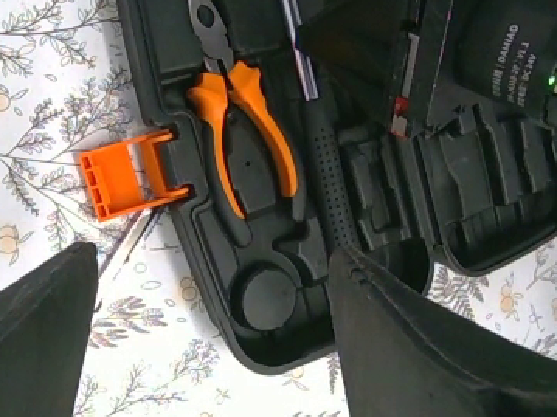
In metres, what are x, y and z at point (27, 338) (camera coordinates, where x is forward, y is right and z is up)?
(0.095, -0.040, -0.021)

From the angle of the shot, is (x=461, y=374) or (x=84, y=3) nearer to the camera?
(x=461, y=374)

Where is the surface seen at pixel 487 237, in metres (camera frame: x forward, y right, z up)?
(0.421, 0.140, -0.019)

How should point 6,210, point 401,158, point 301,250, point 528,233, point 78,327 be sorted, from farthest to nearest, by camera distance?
point 528,233 > point 401,158 > point 301,250 > point 6,210 > point 78,327

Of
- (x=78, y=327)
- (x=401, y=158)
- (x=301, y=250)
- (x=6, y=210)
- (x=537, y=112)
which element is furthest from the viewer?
(x=401, y=158)

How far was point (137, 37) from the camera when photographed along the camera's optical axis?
279mm

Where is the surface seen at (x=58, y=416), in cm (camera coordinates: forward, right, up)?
(11.5, -4.3, -4.0)

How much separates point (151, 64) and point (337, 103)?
118mm

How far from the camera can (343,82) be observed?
11.84 inches

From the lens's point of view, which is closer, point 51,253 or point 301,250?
point 51,253

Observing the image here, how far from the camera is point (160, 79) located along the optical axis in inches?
11.33

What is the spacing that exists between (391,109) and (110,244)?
0.513 feet

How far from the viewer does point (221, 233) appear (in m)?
0.31

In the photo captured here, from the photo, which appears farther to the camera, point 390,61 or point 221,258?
point 221,258

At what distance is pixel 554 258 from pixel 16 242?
391 millimetres

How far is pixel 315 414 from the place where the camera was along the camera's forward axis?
377 millimetres

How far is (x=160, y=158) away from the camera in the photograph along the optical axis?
0.958 ft

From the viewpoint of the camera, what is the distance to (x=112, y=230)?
309mm

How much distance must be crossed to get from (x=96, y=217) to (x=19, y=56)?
3.47 inches

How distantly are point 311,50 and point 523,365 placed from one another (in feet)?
0.83

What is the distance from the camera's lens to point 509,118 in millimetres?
418

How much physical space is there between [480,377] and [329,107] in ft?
0.94

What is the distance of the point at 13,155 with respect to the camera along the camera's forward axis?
0.926 ft
